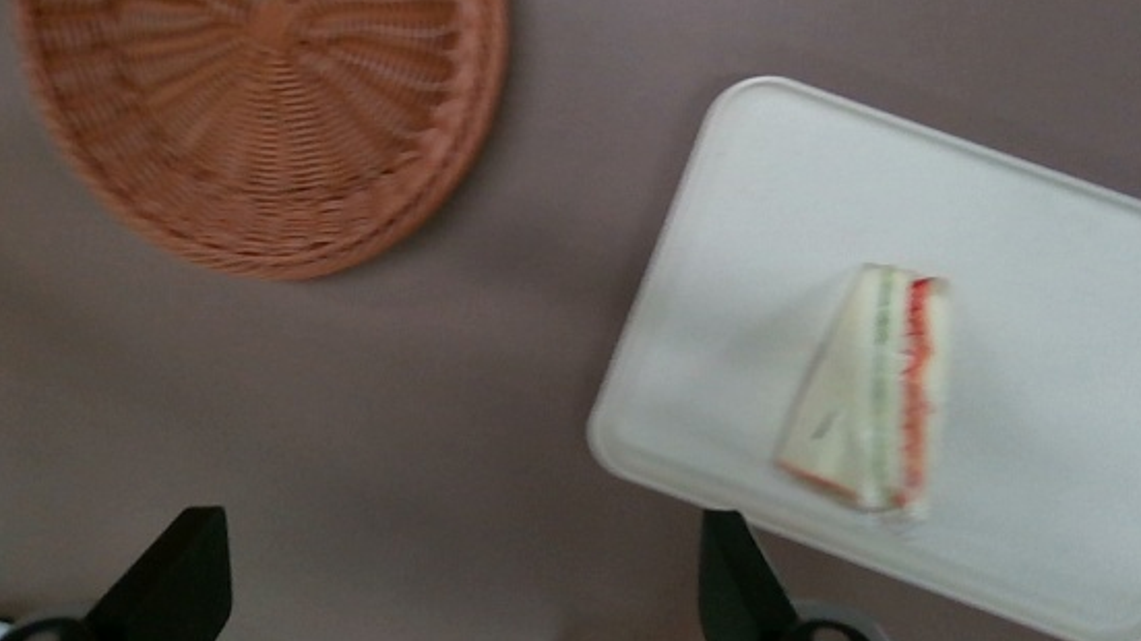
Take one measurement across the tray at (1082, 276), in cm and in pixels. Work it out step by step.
Physical size ≈ 26.7 cm
Edges: (866, 568), (1015, 160)
Size in the image = √((1015 − 866)² + (568 − 160)²) = 434 px
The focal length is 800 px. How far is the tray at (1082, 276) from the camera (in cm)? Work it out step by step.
Depth = focal length × physical size ÷ size in the image = 800 × 26.7 ÷ 434 = 49.2 cm
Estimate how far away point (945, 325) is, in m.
0.47
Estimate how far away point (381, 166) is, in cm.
48.9
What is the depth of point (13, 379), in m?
0.58
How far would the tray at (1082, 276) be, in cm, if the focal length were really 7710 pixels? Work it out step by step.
Depth = focal length × physical size ÷ size in the image = 7710 × 26.7 ÷ 434 = 474.3 cm
